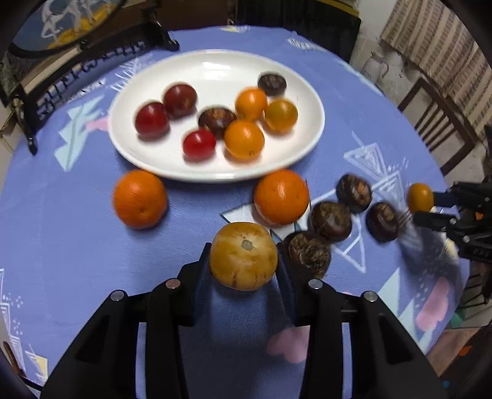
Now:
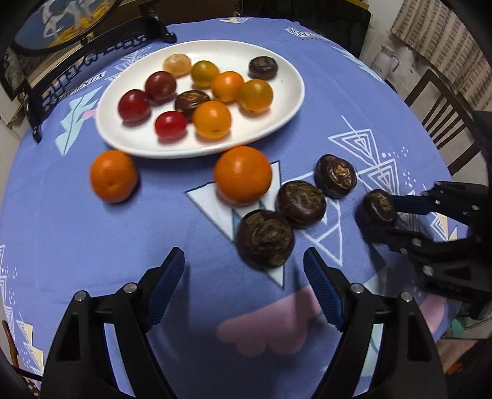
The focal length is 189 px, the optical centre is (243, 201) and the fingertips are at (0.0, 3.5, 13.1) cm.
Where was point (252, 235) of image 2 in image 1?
[299, 255]
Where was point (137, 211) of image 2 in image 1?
[170, 236]
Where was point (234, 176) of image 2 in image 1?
[280, 201]
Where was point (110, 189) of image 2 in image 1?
[142, 216]
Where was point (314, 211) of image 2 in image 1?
[345, 227]
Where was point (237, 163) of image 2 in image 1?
[282, 188]
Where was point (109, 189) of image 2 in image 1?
[141, 216]
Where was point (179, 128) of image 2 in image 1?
[209, 148]
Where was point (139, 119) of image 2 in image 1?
[158, 135]
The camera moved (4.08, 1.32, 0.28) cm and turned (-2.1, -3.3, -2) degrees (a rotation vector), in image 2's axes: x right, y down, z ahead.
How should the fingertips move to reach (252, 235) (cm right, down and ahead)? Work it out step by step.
Match in image 1: (299, 255)
Lens distortion: small
With the camera's turn undone = (299, 255) rotated by (2.1, 3.3, 2) degrees = (309, 251)
Shift in x = 309 − 252 = 57 px
Pixels from centre = 309 − 243 = 66 px
Depth = (focal length × move right − pixels from centre × move ahead) ÷ shift = (189 × 4.08 − 66 × 0.28) ÷ 57 = (771.12 − 18.48) ÷ 57 = 752.64 ÷ 57 = 13.2 cm
Right of the camera = (x − centre x) × depth ÷ focal length = (252 − 243) × 13.2 ÷ 189 = 0.6 cm
Down from the camera = (y − centre y) × depth ÷ focal length = (235 − 201) × 13.2 ÷ 189 = 2.4 cm
From the fingertips = (right, down, depth) − fingertips = (0.6, 2.4, 13.2) − (0.0, 3.5, 13.1) = (0.6, -1.1, 0.1) cm
Would the fingertips close on that exact spot? maybe
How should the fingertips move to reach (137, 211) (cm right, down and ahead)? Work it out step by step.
Match in image 1: (170, 236)
Lens distortion: too large to triangulate
Estimated depth ≈ 15.0 cm
Right of the camera ≈ -9.4 cm
Down from the camera ≈ 0.9 cm
From the fingertips = (right, down, depth) − fingertips = (-9.4, 0.9, 15.0) − (0.0, 3.5, 13.1) = (-9.4, -2.6, 1.9) cm
Would the fingertips close on that exact spot? no
